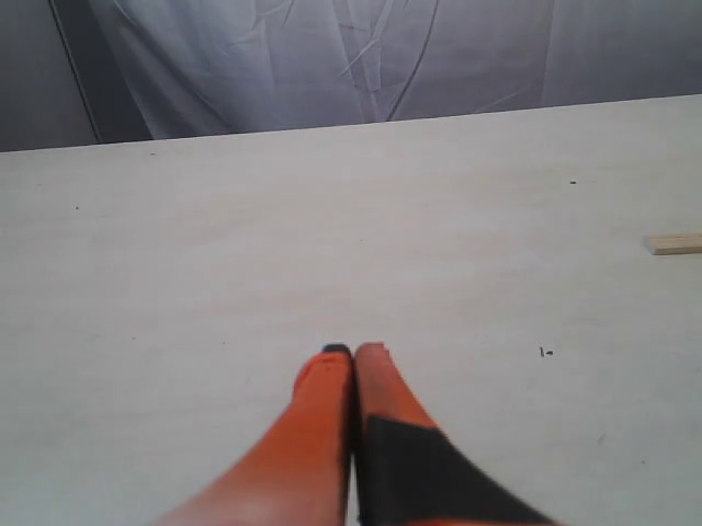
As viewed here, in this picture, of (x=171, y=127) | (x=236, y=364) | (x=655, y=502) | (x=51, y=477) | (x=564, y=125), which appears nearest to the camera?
(x=655, y=502)

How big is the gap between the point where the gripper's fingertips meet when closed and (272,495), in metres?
0.057

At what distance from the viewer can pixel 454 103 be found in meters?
0.824

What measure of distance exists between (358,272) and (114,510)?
0.230 m

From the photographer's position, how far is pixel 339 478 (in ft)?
0.230

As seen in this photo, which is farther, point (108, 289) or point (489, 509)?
point (108, 289)

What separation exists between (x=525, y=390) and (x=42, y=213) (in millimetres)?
479

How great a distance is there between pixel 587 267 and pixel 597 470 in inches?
7.06

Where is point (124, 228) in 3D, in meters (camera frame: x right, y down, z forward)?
(-0.211, -0.010, 0.511)

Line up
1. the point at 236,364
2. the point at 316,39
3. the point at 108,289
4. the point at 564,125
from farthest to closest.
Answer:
the point at 316,39 → the point at 564,125 → the point at 108,289 → the point at 236,364

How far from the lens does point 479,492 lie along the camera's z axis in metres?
0.066

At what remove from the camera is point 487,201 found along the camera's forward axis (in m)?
0.518

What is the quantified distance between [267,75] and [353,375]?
0.762 metres

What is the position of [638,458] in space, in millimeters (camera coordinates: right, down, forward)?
(155, 118, 291)

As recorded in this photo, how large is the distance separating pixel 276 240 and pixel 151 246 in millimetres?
112

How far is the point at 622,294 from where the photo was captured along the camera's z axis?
0.398 metres

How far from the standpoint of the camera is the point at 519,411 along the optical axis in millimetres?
320

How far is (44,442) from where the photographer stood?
32.1cm

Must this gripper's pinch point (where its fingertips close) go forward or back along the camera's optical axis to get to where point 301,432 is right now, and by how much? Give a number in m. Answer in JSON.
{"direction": "back", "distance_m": 0.039}

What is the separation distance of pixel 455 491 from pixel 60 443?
325 millimetres

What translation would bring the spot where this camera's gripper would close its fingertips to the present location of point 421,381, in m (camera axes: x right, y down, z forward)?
(0.044, 0.059, 0.221)

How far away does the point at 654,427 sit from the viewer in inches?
12.04

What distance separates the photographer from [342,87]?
0.806m

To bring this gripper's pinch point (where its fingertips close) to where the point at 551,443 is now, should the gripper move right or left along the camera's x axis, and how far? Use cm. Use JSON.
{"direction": "right", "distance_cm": 11.0}

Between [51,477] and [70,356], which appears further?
[70,356]

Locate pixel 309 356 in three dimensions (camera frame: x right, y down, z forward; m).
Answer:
(-0.026, 0.080, 0.364)

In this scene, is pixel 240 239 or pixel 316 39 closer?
pixel 240 239
